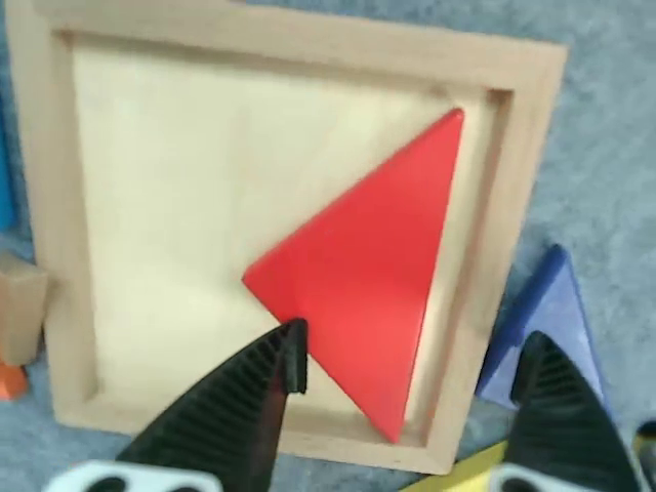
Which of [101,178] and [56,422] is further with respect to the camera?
[56,422]

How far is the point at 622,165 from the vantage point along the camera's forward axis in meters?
0.114

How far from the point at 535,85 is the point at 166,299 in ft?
0.354

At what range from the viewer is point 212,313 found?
130mm

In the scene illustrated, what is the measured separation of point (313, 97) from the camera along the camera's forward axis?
0.358 feet

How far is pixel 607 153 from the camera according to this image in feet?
0.370

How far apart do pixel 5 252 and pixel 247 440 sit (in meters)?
0.094

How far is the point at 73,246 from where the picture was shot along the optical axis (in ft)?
0.407

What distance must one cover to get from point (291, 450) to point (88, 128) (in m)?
0.106

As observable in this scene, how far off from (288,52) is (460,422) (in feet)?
0.354

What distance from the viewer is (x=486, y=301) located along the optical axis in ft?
0.388

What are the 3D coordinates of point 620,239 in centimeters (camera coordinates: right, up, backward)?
(7.2, 0.2, -12.0)

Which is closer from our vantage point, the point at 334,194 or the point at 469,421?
the point at 334,194

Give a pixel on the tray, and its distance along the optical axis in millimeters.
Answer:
(513, 205), 111 millimeters

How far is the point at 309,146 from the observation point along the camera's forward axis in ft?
0.371

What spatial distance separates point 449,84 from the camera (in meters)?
0.107

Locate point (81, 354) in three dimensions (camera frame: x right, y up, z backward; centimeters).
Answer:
(-7.4, -3.1, -13.2)

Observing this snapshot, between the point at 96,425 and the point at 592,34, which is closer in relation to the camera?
the point at 592,34
